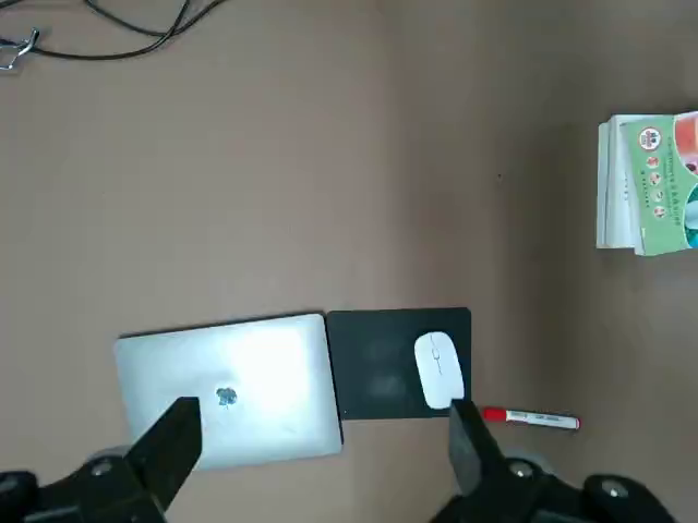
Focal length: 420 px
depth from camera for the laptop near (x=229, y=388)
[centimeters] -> Its depth is about 60.6 centimeters.
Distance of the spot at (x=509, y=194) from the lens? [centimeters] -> Its depth is about 59.2 centimeters.
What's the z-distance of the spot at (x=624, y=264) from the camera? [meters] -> The spot at (x=624, y=264) sits about 0.601 meters away.
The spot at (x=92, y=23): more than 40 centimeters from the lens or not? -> Yes
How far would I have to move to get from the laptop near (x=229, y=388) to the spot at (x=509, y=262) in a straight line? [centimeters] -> Roughly 43.9 centimeters.
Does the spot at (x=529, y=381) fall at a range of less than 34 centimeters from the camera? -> No
